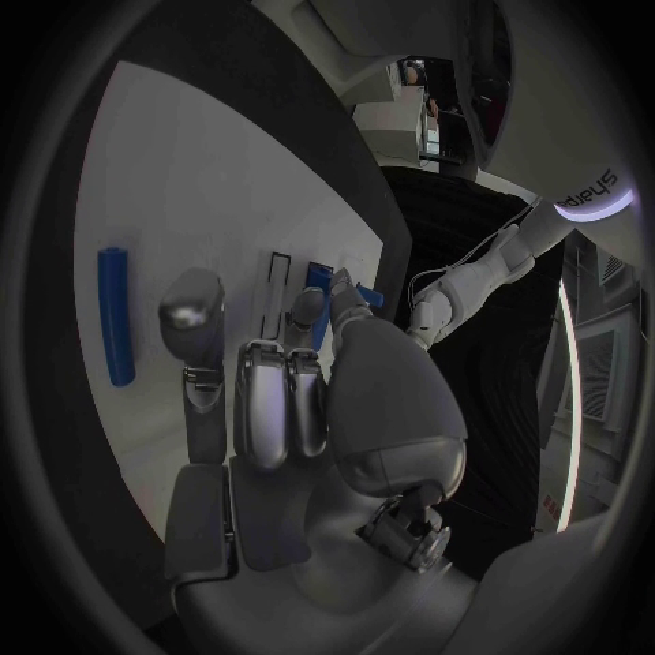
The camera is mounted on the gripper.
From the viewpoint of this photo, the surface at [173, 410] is 9.4 centimetres away.
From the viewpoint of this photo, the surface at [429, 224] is 115.5 centimetres away.
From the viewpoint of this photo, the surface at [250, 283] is 12.5 centimetres away.
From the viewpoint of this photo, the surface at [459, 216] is 104.5 centimetres away.
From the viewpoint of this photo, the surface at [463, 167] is 96.1 centimetres away.
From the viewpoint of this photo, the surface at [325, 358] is 25.5 centimetres away.
